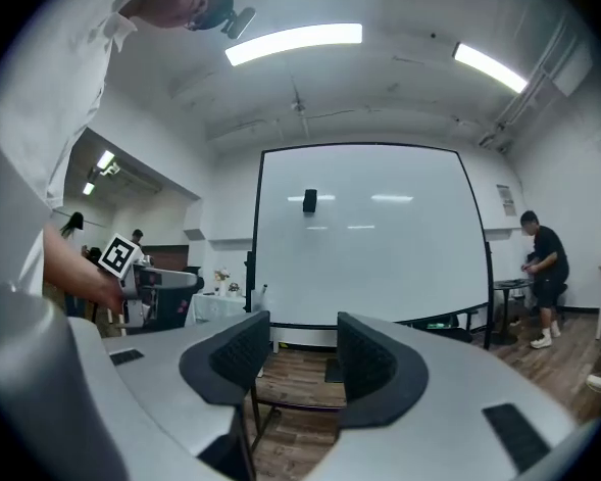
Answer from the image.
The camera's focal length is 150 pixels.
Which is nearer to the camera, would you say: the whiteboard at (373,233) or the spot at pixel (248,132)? Checking the whiteboard at (373,233) against the spot at pixel (248,132), the one with less depth is the whiteboard at (373,233).
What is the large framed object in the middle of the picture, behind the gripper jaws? It is a whiteboard with a dark frame.
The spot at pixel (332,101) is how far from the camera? The range from the camera to the spot at pixel (332,101) is 67.4 inches.
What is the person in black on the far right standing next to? A small dark table
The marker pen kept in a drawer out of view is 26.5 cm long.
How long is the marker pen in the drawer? 26.5 cm
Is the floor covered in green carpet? No, the floor has a brown wood look.
